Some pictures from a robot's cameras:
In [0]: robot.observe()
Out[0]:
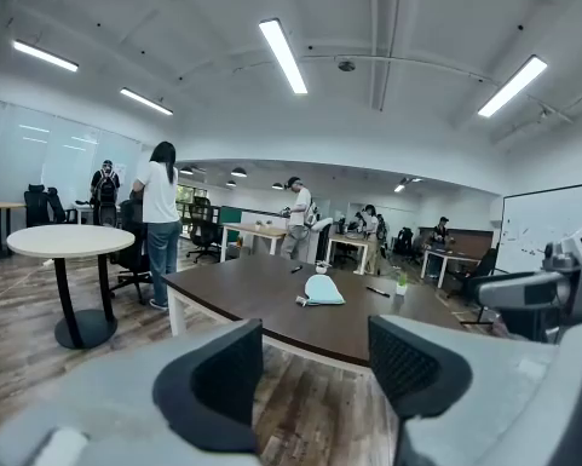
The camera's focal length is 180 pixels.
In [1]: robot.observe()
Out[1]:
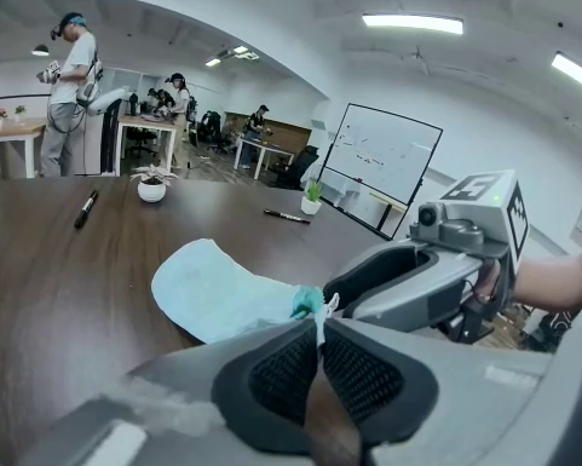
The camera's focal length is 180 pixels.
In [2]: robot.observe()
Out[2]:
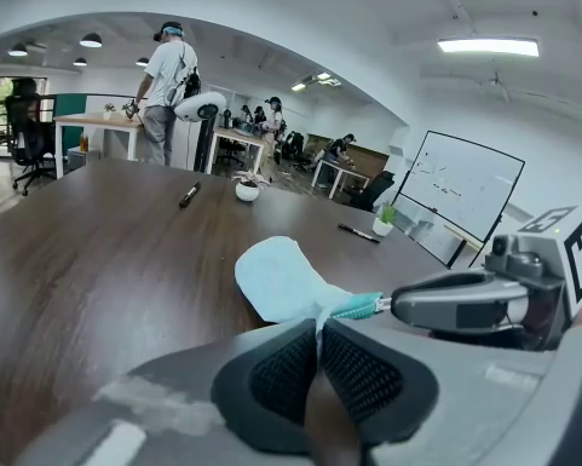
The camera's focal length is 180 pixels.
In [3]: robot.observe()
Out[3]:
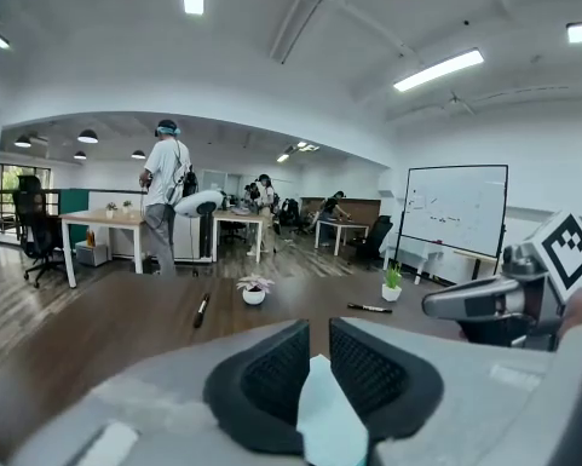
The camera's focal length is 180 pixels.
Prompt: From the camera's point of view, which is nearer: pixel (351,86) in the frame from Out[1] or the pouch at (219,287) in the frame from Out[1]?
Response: the pouch at (219,287) in the frame from Out[1]

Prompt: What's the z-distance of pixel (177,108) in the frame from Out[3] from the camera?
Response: approximately 2.04 m

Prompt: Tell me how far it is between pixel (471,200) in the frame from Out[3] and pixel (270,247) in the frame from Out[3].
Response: approximately 3.15 m

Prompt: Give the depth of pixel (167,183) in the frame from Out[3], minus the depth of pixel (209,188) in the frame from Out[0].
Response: -4.15 m

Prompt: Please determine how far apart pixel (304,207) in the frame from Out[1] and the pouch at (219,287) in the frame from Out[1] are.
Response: approximately 0.44 m

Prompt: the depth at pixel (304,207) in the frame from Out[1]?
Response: approximately 0.61 m

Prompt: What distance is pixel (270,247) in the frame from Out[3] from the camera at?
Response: approximately 3.50 m

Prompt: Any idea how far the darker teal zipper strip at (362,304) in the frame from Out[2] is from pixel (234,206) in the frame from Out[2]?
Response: approximately 0.38 m

